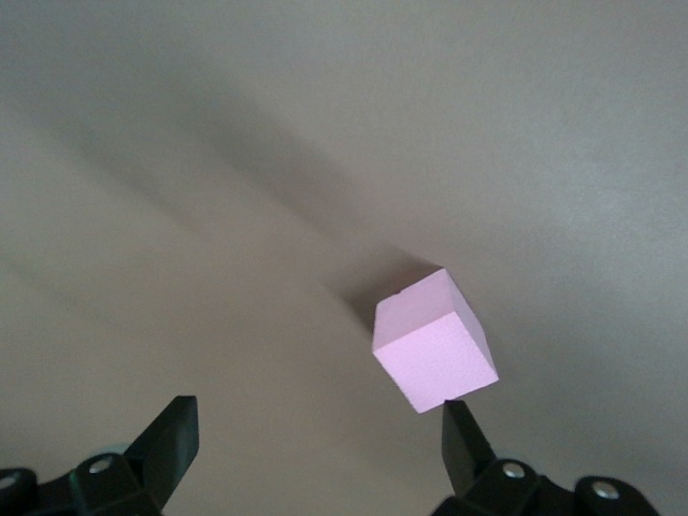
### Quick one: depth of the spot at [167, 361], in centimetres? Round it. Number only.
36

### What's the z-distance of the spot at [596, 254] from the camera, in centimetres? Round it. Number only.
29

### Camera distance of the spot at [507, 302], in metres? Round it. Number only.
0.31

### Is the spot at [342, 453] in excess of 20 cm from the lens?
yes

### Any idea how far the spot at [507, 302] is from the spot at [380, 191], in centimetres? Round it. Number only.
13

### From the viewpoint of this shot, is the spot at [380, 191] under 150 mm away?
no

